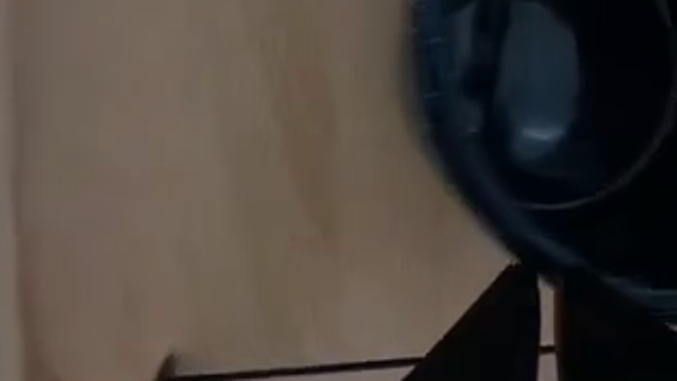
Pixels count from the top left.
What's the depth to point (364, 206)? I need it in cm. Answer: It's 19.9 centimeters away.
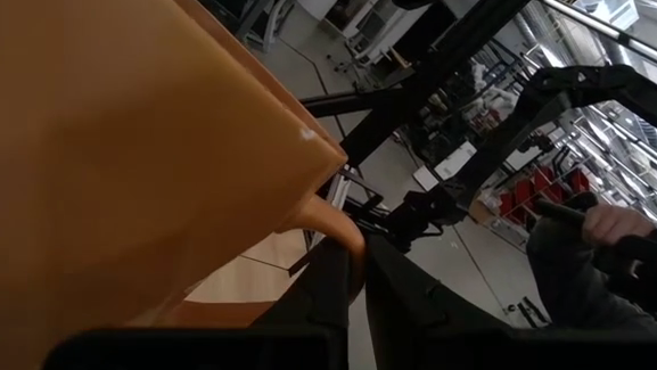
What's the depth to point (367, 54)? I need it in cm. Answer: It's 428.1 centimeters away.
